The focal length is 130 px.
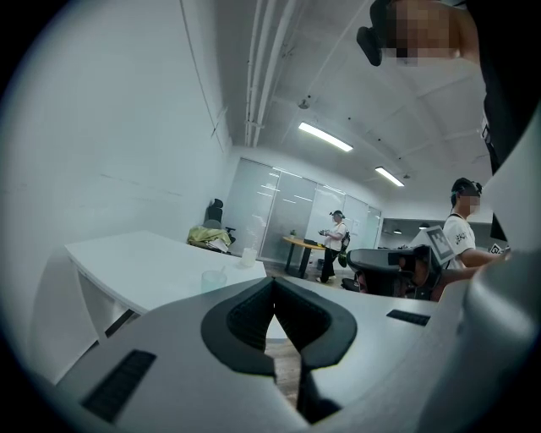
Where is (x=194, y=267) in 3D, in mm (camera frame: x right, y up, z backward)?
(-347, -238, -511)

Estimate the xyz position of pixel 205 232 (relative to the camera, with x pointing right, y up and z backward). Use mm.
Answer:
(-1005, -253, -1847)

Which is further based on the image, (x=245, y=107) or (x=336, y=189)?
(x=336, y=189)

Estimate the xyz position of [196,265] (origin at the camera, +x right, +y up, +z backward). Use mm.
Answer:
(-356, -237, -542)

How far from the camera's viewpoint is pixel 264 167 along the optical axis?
288.7cm

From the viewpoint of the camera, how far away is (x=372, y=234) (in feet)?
11.949

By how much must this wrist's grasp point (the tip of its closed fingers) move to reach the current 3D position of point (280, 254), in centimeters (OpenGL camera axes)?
(21.9, -87.8, -284.2)

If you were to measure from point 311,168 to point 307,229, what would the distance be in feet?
5.170

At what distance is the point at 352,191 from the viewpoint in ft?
11.122

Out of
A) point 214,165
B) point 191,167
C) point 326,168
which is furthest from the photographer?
point 326,168

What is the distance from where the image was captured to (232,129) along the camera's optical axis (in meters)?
2.301

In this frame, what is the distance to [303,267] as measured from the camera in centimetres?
249.3

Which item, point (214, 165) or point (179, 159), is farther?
point (214, 165)

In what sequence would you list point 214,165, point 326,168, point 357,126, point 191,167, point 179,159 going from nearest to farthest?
point 179,159
point 191,167
point 214,165
point 357,126
point 326,168

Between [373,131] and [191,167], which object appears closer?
[191,167]

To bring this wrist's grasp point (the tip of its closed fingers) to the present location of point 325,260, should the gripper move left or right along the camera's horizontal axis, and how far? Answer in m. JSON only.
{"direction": "right", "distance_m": 1.143}

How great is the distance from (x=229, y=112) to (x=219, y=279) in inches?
96.03

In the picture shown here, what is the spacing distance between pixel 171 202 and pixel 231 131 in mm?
1948

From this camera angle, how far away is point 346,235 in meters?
2.417

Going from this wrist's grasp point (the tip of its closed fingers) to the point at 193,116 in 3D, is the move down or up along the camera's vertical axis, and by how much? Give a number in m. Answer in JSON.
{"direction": "up", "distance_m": 1.007}

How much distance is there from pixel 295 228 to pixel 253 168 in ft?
5.706

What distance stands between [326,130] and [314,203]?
69.99 inches

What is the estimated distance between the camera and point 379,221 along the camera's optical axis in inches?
145.90

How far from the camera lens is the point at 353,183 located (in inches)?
134.16

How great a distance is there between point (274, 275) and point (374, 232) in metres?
3.783

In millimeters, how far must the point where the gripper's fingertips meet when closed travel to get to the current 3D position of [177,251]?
733

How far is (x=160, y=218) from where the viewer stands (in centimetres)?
94.5
